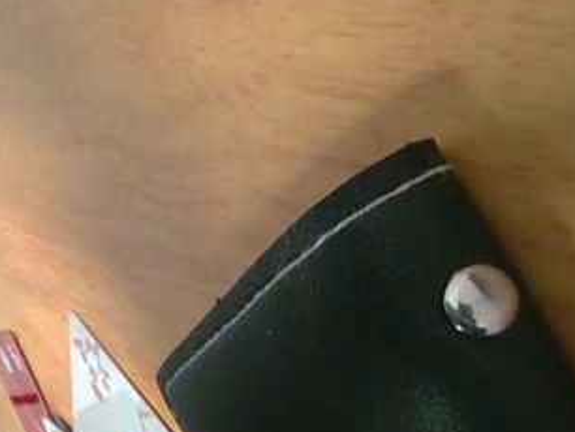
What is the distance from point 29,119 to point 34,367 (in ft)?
0.380

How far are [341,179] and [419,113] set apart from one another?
16mm

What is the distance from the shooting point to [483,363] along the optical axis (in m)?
0.069

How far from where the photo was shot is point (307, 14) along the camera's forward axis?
0.086 metres

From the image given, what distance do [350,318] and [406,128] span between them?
0.068 feet

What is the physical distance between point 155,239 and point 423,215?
0.074m

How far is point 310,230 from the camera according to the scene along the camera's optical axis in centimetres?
7.9

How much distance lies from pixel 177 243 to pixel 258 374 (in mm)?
41

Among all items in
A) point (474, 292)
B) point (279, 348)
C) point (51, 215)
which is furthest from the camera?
point (51, 215)

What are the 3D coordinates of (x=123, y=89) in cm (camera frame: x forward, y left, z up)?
(12.5, 2.8, 2.1)

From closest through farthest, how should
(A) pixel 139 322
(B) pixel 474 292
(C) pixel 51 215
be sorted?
(B) pixel 474 292
(A) pixel 139 322
(C) pixel 51 215

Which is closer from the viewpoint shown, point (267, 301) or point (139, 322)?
point (267, 301)

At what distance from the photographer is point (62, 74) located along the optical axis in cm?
14.2

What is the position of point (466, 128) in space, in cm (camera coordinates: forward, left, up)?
(7.4, -1.7, 0.8)

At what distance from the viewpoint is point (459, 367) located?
0.070m

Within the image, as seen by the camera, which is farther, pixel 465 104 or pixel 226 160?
pixel 226 160

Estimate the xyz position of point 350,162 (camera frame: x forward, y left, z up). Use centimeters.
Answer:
(8.8, -0.7, 0.6)

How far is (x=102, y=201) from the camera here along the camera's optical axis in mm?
149

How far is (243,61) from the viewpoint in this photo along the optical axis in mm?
97

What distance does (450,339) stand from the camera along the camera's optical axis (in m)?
0.070

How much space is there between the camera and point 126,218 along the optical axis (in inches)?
5.61

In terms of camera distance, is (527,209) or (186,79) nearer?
(527,209)

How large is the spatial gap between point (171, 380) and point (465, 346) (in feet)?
0.197
